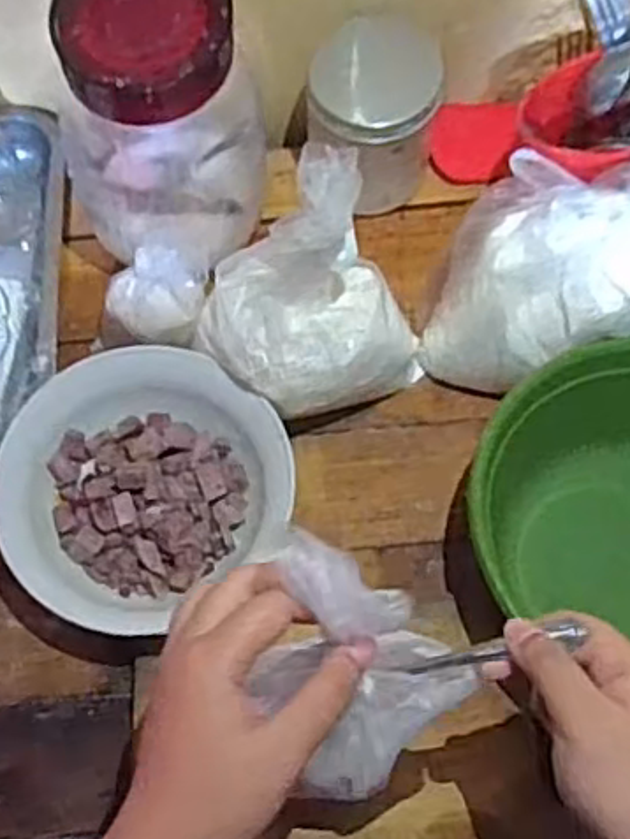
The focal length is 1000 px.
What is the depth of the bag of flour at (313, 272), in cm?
61.3
